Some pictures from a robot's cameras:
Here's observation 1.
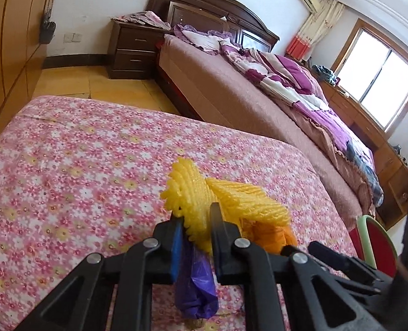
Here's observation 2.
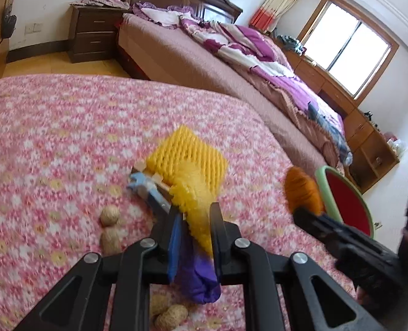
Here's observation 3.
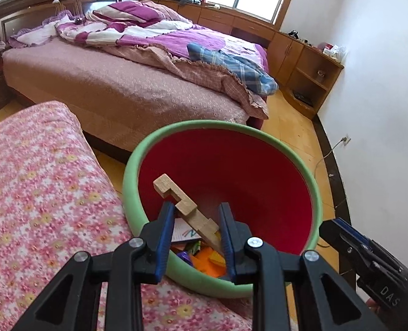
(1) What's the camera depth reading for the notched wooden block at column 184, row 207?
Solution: Around 4.7 inches.
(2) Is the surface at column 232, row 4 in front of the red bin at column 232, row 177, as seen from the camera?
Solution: No.
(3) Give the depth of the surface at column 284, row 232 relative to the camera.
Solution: It's 9.9 inches away.
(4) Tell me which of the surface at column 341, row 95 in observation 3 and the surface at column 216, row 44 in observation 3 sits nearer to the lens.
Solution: It looks like the surface at column 216, row 44 in observation 3 is nearer.
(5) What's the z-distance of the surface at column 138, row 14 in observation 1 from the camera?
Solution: 46.7 inches, roughly.
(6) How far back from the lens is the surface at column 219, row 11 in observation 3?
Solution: Looks like 81.7 inches.
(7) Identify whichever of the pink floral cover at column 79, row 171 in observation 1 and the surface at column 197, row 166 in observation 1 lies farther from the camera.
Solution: I'd go with the surface at column 197, row 166 in observation 1.
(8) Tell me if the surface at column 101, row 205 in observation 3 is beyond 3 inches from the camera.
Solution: Yes.
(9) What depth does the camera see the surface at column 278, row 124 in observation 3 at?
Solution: The camera is 63.7 inches from the surface at column 278, row 124 in observation 3.
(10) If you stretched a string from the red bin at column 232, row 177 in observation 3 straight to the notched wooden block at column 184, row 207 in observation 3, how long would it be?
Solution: 9.0 inches
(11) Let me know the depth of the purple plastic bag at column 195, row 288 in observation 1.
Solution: Its depth is about 4.0 inches.
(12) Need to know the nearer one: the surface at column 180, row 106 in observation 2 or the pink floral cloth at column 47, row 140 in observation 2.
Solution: the pink floral cloth at column 47, row 140 in observation 2
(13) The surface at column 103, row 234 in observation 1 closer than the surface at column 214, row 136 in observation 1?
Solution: Yes.
